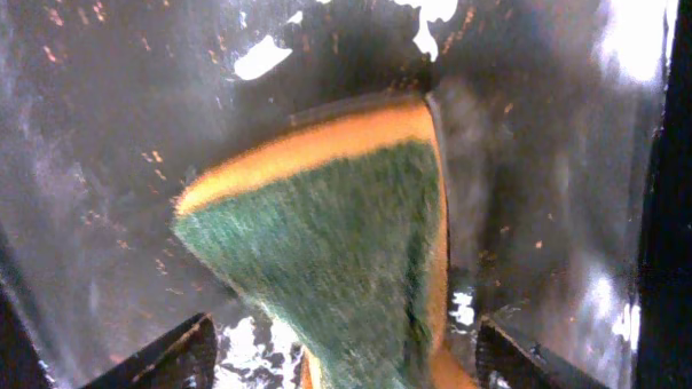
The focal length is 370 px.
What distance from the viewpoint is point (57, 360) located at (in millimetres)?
115

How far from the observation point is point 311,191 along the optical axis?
0.085 metres

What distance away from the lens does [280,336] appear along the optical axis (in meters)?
0.108

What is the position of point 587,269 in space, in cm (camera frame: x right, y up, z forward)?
(6.3, -1.9, 9.6)

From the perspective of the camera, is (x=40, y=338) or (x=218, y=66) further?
(x=40, y=338)

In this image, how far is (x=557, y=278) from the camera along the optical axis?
0.097m

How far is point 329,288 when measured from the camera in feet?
0.294

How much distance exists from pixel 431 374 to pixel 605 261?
0.175 feet

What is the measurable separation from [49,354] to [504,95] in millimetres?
150

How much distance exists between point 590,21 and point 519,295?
6.8 centimetres

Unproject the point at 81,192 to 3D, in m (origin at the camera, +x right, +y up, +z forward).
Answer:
(-0.070, 0.000, 0.097)

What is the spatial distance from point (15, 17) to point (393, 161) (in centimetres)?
9.2

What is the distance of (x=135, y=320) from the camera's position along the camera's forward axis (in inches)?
4.30

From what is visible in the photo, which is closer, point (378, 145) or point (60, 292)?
point (378, 145)

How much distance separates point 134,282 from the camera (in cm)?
10.5

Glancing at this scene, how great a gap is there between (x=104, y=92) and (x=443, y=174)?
0.084 metres

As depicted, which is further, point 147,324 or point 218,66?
point 147,324

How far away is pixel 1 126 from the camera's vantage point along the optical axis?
0.092 metres

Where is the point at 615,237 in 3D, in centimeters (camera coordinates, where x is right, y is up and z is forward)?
(6.8, -1.1, 9.2)

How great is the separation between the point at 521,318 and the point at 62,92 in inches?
5.19

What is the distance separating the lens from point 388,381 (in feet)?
0.309
